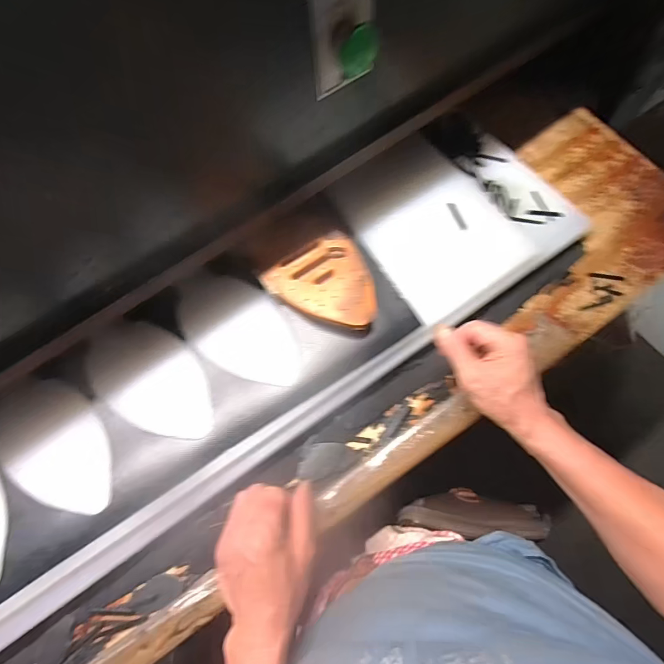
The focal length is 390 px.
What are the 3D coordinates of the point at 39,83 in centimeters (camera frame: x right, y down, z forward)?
(-23.3, -19.9, 31.1)

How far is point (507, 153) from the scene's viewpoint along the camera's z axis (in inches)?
21.24

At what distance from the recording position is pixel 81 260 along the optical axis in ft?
1.175

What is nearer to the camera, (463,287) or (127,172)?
(127,172)

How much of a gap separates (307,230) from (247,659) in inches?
17.07

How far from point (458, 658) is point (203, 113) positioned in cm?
53.9

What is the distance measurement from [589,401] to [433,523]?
1.222 metres

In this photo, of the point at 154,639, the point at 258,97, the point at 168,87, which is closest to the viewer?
the point at 154,639

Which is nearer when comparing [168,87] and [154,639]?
[154,639]

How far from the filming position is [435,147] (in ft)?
1.755

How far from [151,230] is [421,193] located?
1.083 feet

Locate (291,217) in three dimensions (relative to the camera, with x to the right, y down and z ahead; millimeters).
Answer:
(-50, -141, 481)

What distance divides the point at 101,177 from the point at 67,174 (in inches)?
1.17

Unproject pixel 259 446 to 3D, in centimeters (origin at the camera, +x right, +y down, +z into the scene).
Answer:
(-7.6, 12.0, 40.9)

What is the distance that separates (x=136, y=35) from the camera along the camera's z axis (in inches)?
15.02

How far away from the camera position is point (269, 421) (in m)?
0.413

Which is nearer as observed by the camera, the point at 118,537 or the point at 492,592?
the point at 492,592

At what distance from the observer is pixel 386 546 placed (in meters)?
0.446

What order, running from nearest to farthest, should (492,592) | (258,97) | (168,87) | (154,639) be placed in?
(492,592)
(154,639)
(168,87)
(258,97)

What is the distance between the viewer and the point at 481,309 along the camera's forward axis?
471 mm

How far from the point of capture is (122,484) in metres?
0.385

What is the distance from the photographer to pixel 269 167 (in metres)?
0.492

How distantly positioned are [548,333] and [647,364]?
1.169m
